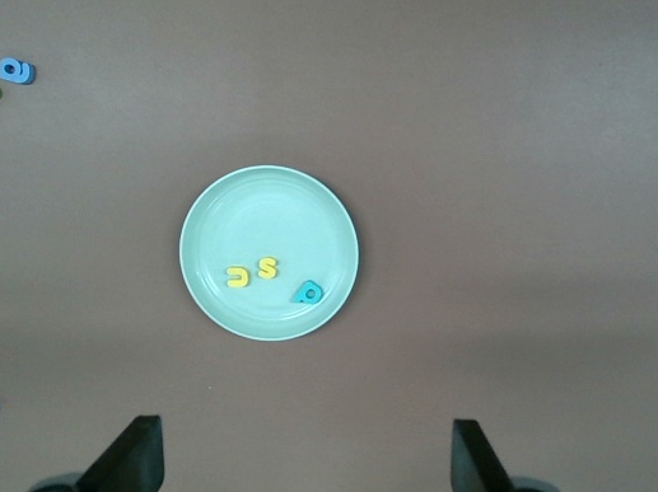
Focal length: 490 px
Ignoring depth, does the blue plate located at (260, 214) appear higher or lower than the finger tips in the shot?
In the shot, the blue plate located at (260, 214) appears higher than the finger tips.

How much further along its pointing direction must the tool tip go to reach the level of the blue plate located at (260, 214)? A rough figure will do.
Still 41 cm.

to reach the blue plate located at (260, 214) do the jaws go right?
No

